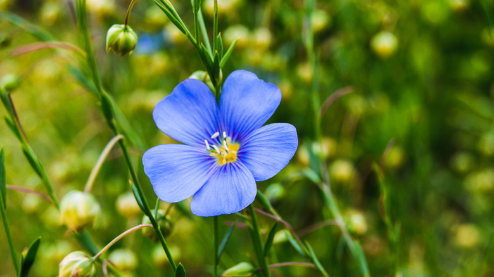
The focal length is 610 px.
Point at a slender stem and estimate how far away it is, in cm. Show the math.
Location: (145, 203)
Edge pixels: (120, 140), (174, 270)
Apparent size = sqrt((174 - 120)^2 + (270 - 140)^2) = 141 px
Actual size ≈ 2.5 cm
Depth = focal length * actual size / apparent size = 610 * 2.5 / 141 = 10.8 cm
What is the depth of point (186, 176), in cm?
11.7
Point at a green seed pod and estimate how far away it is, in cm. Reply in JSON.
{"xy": [78, 210], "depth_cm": 11.6}
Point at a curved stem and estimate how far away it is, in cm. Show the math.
Location: (119, 238)
Edge pixels: (92, 258), (149, 224)
Apparent size = sqrt((149 - 92)^2 + (258 - 224)^2) = 66 px
Actual size ≈ 1.2 cm
Depth = focal length * actual size / apparent size = 610 * 1.2 / 66 = 11.1 cm
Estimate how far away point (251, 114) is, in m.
0.119
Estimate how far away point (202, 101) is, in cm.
11.8
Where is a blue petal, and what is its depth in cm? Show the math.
Location: (177, 170)
Edge pixels: (144, 171), (217, 167)
Apparent size = sqrt((217 - 144)^2 + (171 - 167)^2) = 73 px
Actual size ≈ 1.4 cm
Depth = focal length * actual size / apparent size = 610 * 1.4 / 73 = 11.7 cm
